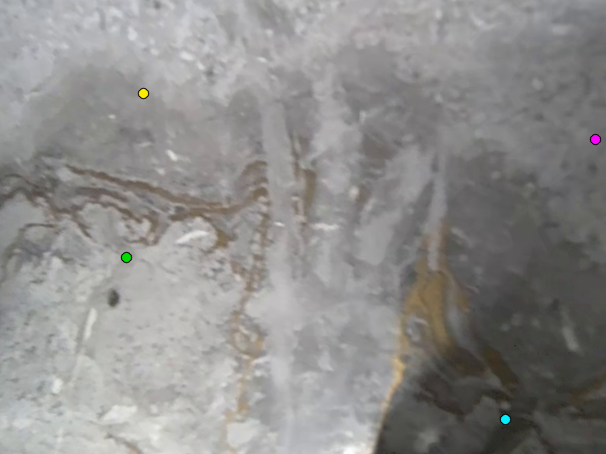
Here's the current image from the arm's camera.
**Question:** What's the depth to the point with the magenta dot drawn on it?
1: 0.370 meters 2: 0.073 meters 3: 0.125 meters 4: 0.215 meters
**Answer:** 2

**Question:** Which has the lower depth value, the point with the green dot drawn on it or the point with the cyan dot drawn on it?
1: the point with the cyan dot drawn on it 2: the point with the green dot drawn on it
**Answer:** 1

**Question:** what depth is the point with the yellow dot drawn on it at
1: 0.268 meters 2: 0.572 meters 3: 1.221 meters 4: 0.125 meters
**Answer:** 4

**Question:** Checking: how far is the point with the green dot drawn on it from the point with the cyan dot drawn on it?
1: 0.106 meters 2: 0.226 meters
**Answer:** 1

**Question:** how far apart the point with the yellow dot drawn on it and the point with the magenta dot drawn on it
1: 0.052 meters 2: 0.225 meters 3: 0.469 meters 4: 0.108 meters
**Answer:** 4

